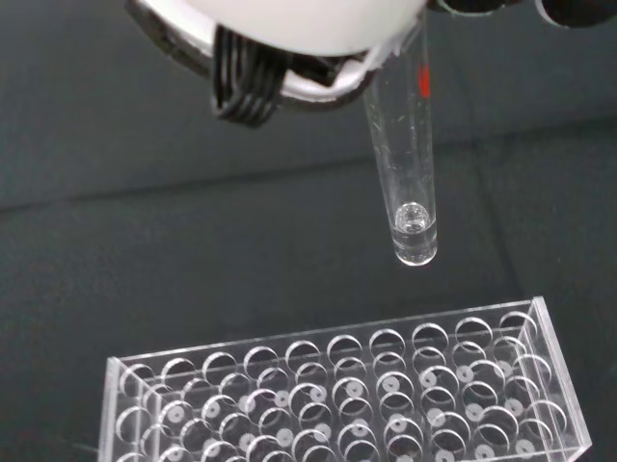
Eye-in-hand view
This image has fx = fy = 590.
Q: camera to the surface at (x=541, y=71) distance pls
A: approx. 518 millimeters
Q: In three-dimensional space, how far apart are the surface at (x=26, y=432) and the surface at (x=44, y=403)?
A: approx. 21 millimeters
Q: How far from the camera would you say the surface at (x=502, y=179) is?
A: approx. 462 millimeters
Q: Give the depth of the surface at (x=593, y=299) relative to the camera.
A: approx. 400 millimeters
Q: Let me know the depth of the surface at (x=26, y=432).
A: approx. 405 millimeters
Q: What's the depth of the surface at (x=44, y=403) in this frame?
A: approx. 415 millimeters
